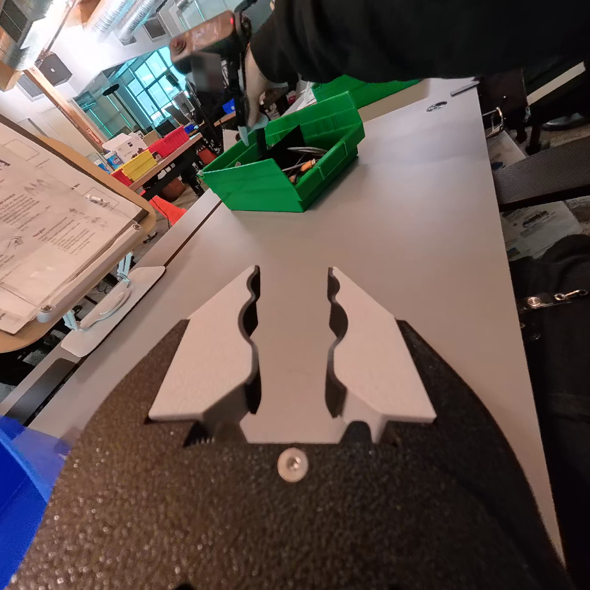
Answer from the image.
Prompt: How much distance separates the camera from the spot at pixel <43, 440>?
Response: 22.4 cm

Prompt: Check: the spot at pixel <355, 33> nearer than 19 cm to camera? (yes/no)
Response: no

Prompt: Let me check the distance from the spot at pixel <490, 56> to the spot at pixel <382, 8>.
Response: 11.5 cm

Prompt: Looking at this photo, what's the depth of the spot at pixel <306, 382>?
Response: 22.0 cm

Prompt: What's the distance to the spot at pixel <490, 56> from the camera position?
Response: 23.8 cm

